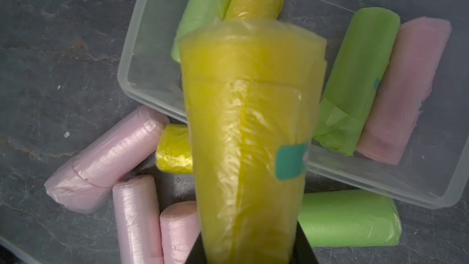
- Is the green roll at 360,65 lost if only the left half of the frame is kept? Format: JSON
- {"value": "yes"}
- If the green roll at 360,65 were knocked straight sideways toward the farther of the photo's left and right edges, which edge would it head for, left or right? Format: JSON
- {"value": "left"}
